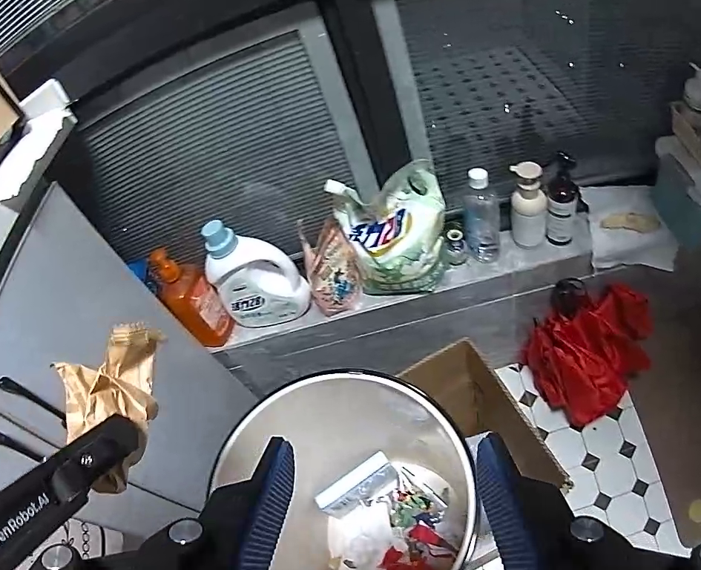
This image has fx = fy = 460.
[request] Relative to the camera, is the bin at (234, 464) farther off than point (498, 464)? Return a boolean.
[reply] True
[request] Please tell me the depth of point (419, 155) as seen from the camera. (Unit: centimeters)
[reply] It's about 77.7 cm away.
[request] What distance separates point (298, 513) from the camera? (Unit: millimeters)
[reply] Looks like 490 mm.
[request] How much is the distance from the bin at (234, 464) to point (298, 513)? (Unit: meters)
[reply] It comes to 0.143 m.
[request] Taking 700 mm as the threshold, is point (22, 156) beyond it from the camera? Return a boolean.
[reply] False
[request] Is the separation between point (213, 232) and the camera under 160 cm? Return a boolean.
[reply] True
